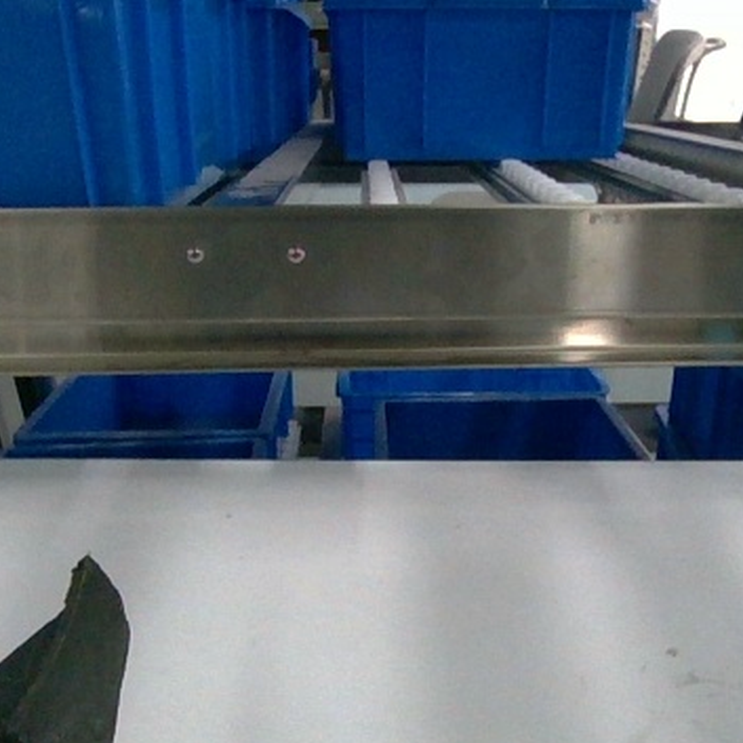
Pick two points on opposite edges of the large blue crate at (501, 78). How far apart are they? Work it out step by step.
Real span ≈ 32.7 cm
Edges: (333, 78), (628, 78)
Span in the image = 628 - 333 = 295 px
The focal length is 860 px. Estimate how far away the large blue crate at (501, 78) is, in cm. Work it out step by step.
Distance = focal length × real span / span in the image = 860 × 32.7 / 295 = 95.3 cm
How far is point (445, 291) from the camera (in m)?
0.505
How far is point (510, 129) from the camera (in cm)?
96.1
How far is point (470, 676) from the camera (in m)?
0.426
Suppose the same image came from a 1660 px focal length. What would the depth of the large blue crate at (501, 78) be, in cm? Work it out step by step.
Distance = focal length × real span / span in the image = 1660 × 32.7 / 295 = 184.0 cm
